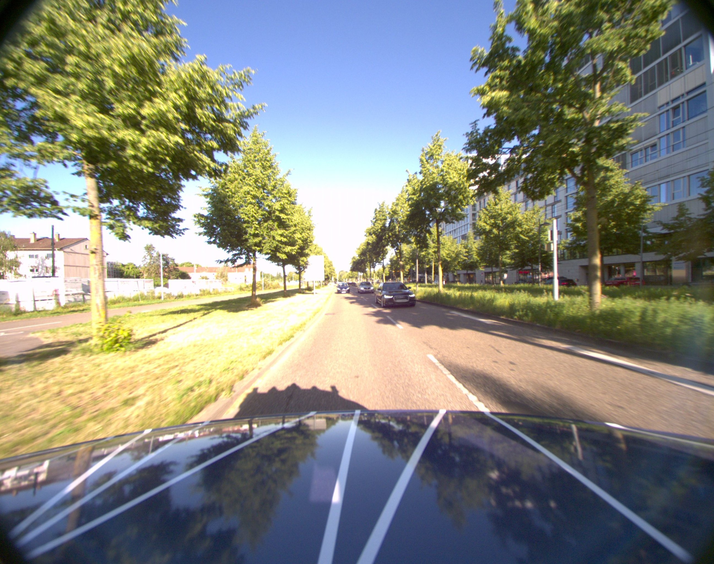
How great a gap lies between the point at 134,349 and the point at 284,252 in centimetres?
1154

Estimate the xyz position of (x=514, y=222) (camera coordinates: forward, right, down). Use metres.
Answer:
(24.26, 15.15, -6.01)

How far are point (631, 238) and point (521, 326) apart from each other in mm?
28296

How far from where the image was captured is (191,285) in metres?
29.8

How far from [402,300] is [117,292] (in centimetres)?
2280

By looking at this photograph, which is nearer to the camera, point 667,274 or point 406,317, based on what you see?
point 406,317

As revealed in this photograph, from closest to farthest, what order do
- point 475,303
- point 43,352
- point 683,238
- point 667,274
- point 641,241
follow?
point 43,352 → point 475,303 → point 683,238 → point 641,241 → point 667,274

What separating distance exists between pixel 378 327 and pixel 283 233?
1000cm

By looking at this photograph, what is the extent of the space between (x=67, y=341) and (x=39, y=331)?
3963 mm

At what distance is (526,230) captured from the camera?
79.8ft

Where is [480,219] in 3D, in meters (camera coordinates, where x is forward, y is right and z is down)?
(27.16, 13.22, -7.02)

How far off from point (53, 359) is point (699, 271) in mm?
54878

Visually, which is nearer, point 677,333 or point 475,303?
point 677,333

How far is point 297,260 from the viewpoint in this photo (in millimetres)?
27570

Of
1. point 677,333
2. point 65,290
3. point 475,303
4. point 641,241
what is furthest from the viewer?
point 641,241

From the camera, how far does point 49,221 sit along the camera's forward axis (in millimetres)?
5704

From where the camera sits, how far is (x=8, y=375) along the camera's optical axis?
4569 millimetres

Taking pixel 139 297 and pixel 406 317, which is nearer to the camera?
pixel 406 317

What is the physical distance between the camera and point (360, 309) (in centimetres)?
1468

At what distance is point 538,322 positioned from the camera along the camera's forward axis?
7124 mm

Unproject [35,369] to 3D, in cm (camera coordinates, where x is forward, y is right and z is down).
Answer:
(493, -634, 167)

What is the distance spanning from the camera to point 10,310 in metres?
12.4

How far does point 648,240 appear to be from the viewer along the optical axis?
26086mm
